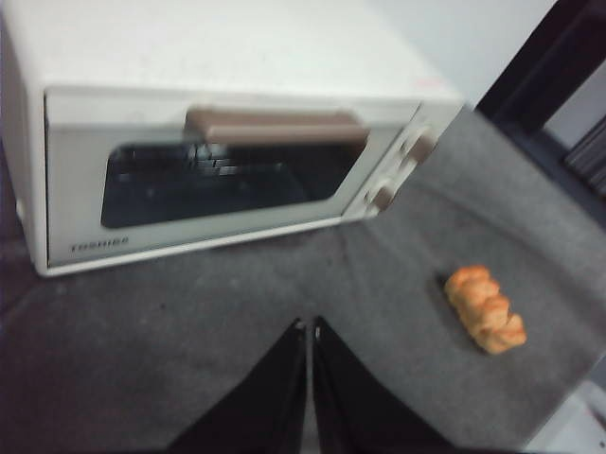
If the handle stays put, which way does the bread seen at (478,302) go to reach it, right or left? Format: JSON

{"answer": "left"}

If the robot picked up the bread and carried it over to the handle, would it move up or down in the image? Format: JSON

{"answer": "up"}

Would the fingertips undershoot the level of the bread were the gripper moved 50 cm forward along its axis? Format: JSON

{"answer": false}

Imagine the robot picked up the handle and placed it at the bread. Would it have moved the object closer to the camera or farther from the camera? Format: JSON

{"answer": "farther"}

